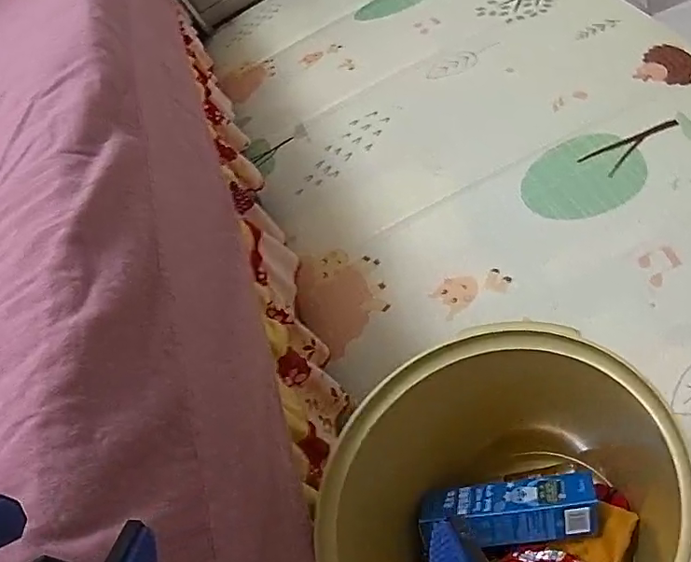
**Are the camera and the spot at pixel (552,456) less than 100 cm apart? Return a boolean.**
True

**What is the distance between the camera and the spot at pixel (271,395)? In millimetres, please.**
Around 457 mm.

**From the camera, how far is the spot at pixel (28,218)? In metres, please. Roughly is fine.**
Around 0.35 m.

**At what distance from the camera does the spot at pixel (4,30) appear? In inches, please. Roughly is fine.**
Around 34 in.

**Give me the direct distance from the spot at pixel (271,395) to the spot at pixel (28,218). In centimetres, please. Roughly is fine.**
Around 24 cm.

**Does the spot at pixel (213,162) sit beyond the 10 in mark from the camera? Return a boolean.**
True

